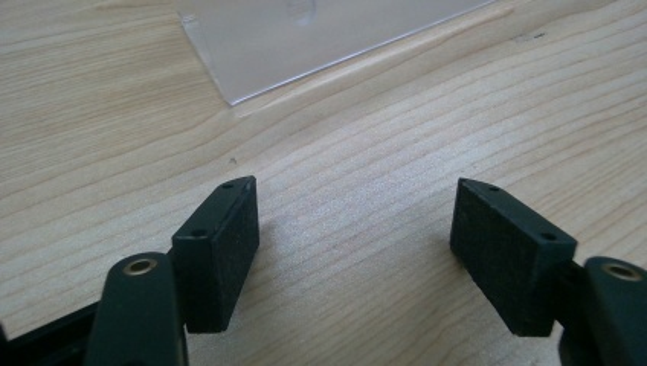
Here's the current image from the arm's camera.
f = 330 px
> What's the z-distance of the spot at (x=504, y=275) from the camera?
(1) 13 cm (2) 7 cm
2
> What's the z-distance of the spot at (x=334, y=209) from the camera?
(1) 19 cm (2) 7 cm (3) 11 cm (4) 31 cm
3
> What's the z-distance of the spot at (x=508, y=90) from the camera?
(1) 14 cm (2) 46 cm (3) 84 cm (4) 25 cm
1
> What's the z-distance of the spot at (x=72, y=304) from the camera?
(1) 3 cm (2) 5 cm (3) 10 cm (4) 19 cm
3
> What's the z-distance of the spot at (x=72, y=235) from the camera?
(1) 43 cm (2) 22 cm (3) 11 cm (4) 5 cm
3
